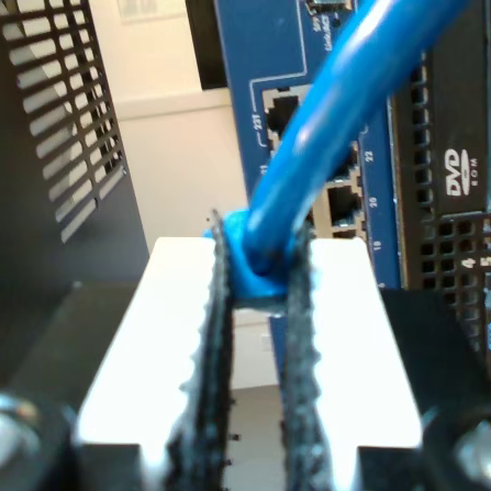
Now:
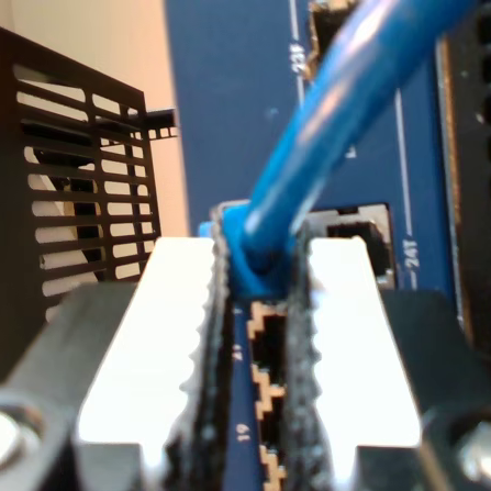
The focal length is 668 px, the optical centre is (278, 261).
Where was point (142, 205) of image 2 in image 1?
[78, 16]
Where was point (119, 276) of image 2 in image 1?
[72, 88]
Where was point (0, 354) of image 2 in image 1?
[5, 168]
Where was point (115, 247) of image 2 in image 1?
[66, 62]
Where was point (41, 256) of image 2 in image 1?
[16, 79]
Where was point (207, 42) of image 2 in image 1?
out of view
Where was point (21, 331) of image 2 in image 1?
[16, 147]
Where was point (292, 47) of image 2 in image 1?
out of view
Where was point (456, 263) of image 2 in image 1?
[390, 115]
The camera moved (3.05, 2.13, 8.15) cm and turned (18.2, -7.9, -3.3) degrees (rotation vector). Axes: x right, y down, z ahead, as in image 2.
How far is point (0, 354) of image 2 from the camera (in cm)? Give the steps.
In image 1: (5, 168)
Lens distortion: small
Without the rotation = (5, 168) rotated by (-18.2, 7.9, 3.3) degrees = (107, 369)
Parallax in x = 107 − 0 = 107 px
Pixels from centre = 107 − 278 = -171 px
Depth = (focal length × move right − pixels from centre × move ahead) / parallax = (668 × 3.05 − (-171) × 8.15) / 107 = (2037.4 − (-1393.65)) / 107 = 3431.05 / 107 = 32.1 cm
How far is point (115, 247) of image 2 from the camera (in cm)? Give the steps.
In image 1: (66, 62)
Lens distortion: small
Without the rotation = (66, 62) rotated by (-18.2, 7.9, 3.3) degrees = (176, 274)
Parallax in x = 176 − 115 = 61 px
Pixels from centre = 176 − 278 = -102 px
Depth = (focal length × move right − pixels from centre × move ahead) / parallax = (668 × 3.05 − (-102) × 8.15) / 61 = (2037.4 − (-831.3)) / 61 = 2868.7 / 61 = 47.0 cm
